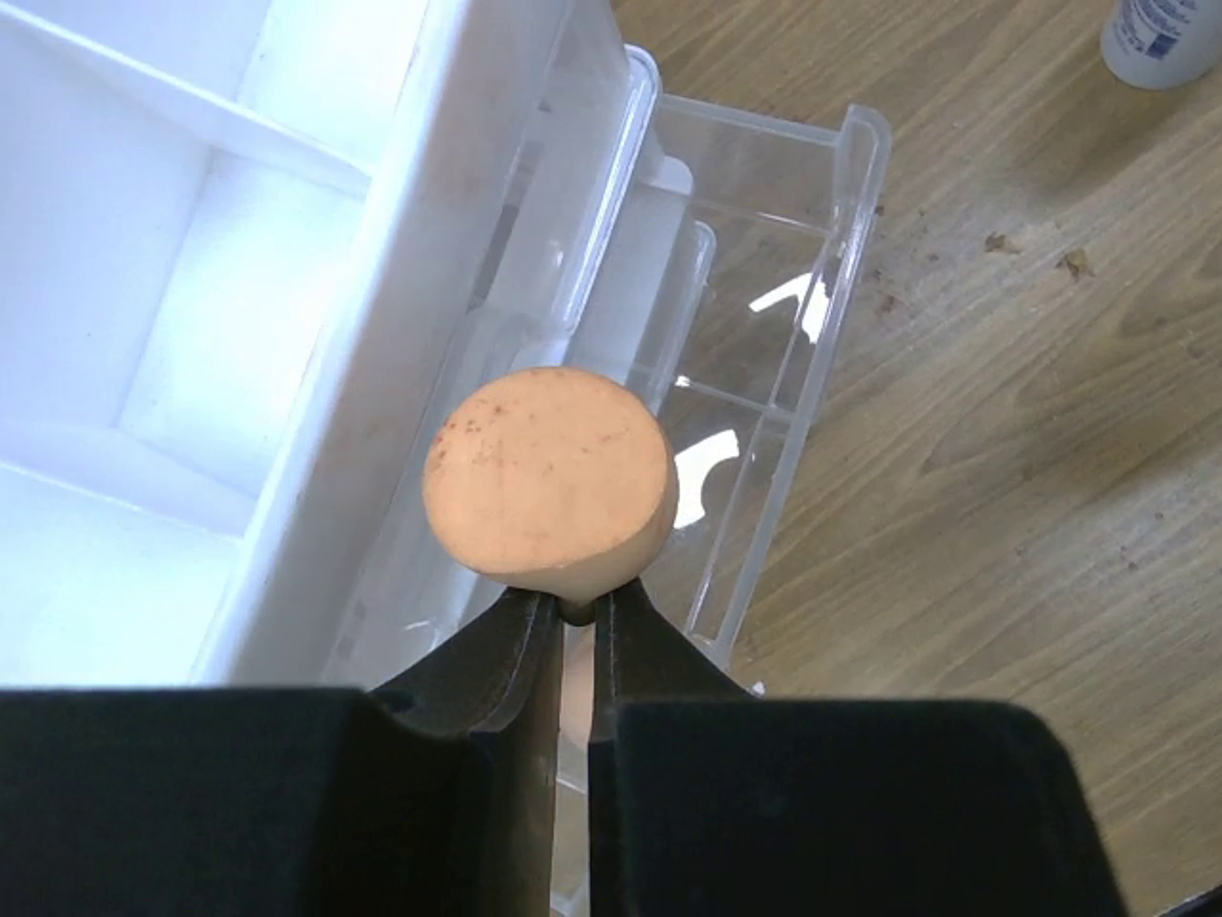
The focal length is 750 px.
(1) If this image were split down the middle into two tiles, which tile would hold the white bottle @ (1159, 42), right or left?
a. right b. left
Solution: a
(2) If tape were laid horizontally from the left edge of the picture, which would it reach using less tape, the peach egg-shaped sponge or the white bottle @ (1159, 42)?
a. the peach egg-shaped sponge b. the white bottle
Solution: a
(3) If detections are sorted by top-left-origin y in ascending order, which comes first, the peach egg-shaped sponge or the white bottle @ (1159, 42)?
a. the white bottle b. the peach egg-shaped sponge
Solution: a
